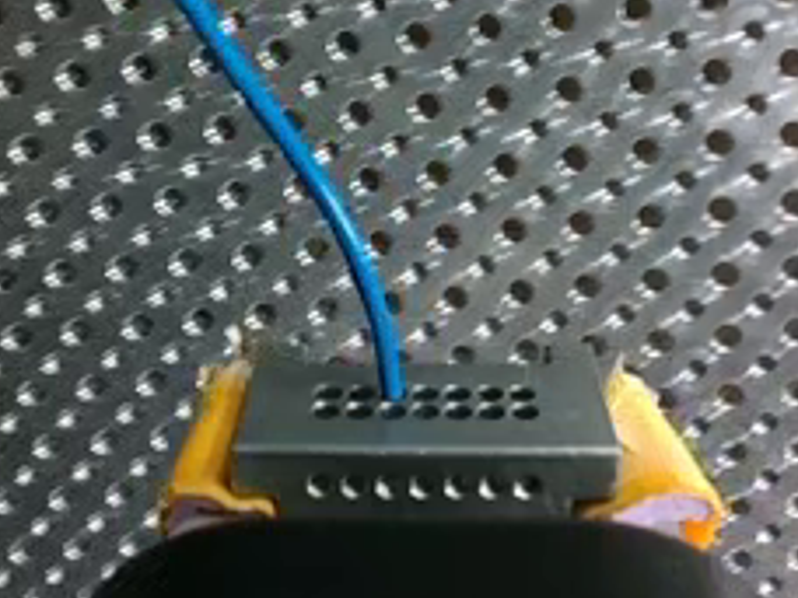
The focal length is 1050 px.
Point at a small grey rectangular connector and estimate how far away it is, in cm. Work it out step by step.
Pixel: (495, 438)
Edges: (240, 431), (618, 445)
Apparent span = sqrt((618 - 240)^2 + (445 - 431)^2) = 378 px
Physical span: about 4.0 cm
Distance = focal length * physical span / apparent span = 1050 * 4.0 / 378 = 11.1 cm
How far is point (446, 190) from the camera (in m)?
0.307
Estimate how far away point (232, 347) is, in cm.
33.2
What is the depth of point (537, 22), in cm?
28.8
